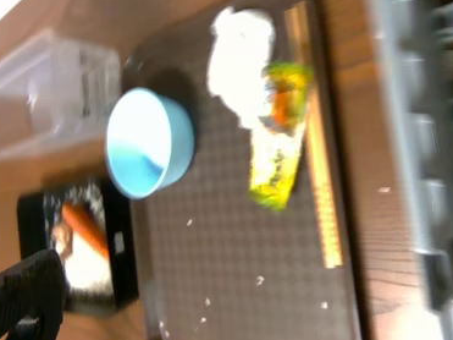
Does dragging the light-blue cup leftward take it away from the middle of the image?
Answer: Yes
To keep clear of the light-blue cup, should the operator jog the gripper to the left or right, as seen in the camera image?
Answer: Right
